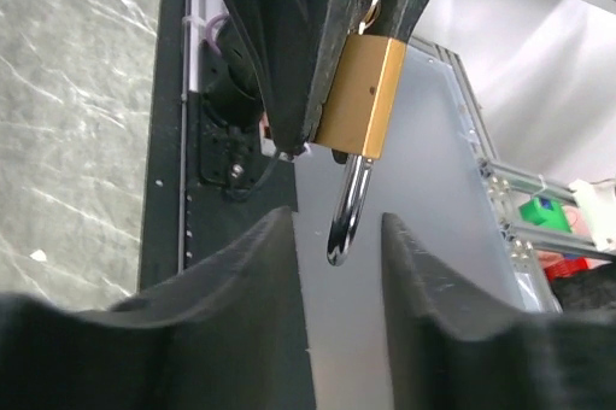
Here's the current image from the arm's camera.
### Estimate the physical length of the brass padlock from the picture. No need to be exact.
3 cm

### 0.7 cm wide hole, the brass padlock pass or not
nope

